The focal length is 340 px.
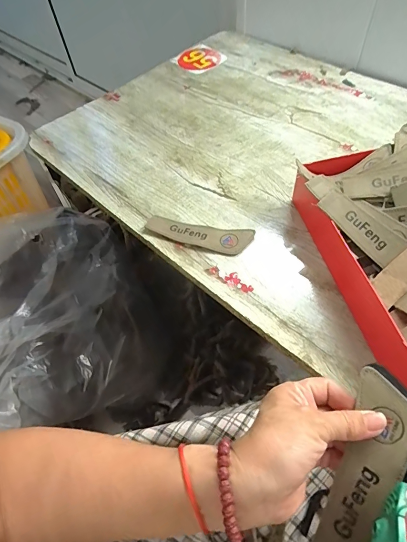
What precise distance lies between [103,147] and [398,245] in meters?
0.531

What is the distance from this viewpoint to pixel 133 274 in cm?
86.9

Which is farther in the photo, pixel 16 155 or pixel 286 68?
pixel 16 155

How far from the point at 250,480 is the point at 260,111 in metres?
0.654

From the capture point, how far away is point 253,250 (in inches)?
18.65

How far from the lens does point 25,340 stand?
0.693 meters

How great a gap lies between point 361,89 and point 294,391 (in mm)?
687

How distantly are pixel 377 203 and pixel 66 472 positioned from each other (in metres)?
0.420

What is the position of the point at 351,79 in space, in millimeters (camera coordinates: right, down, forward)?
(315, -409, 730)

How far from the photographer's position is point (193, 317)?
0.889m

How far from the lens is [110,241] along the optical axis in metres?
0.889

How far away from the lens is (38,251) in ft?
2.741

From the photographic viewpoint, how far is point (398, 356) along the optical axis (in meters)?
0.319

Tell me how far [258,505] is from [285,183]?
1.500ft

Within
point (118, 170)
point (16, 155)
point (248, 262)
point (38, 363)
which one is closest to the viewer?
point (248, 262)

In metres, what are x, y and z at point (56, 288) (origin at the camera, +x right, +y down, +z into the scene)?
(-0.345, 0.041, 0.802)

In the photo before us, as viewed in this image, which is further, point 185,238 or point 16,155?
point 16,155

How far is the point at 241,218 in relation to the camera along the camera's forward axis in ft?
1.696

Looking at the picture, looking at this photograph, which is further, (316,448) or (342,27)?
(342,27)

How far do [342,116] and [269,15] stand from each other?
399 mm

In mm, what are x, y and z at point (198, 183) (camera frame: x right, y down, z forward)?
(-9, -147, 573)

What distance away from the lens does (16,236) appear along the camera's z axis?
0.807 meters

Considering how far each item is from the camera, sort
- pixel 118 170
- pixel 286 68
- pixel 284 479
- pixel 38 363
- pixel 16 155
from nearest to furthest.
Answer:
1. pixel 284 479
2. pixel 118 170
3. pixel 38 363
4. pixel 286 68
5. pixel 16 155
